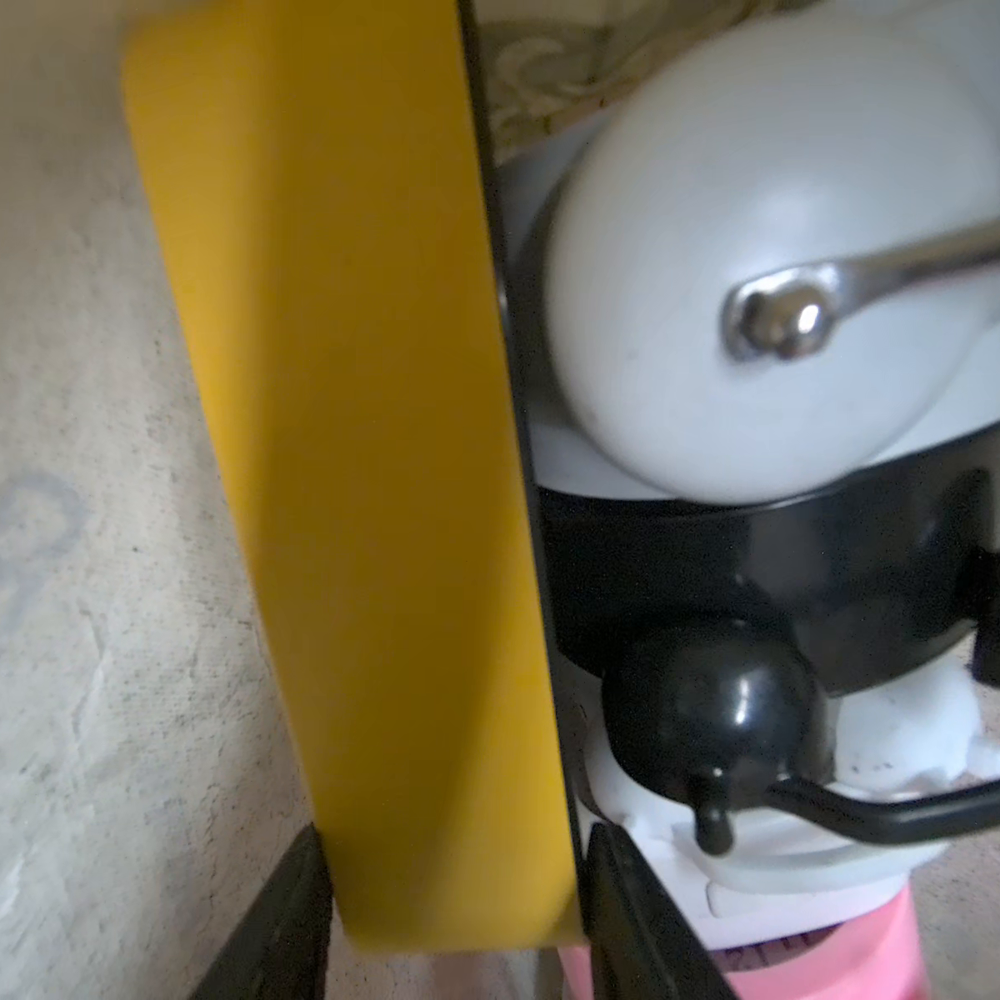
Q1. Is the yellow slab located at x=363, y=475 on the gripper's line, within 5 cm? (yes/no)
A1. No

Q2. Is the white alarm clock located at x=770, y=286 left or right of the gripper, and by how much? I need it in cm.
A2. right by 3.1

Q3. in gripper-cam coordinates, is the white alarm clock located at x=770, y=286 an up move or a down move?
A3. up

